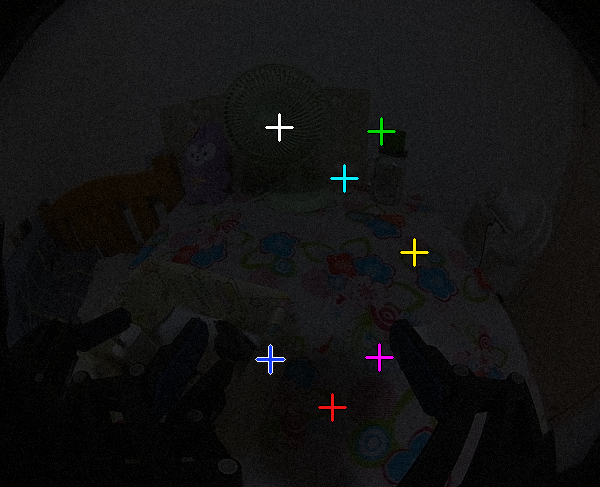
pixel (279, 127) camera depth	14.1 in.
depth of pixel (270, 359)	6.9 in.
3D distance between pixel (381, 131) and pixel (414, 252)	14.7 in.
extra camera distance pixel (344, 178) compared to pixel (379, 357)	12.8 in.
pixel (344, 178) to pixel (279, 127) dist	10.0 in.
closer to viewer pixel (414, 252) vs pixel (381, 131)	Pixel (414, 252).
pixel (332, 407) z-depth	8.1 in.
